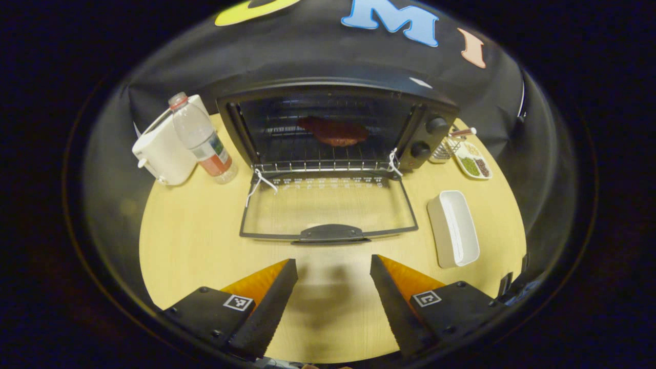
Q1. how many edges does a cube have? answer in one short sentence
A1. a cube has twelve edges.

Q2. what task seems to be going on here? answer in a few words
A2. using a toaster oven

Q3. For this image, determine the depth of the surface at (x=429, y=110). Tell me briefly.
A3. Somewhere near 17.0 centimetres.

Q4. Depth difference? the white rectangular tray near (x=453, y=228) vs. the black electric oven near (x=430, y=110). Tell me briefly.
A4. Approximately 7.5 centimetres.

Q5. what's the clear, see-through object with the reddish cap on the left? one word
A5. bottle

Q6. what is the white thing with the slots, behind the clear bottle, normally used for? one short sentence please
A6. it's normally used for toasting slices of bread.

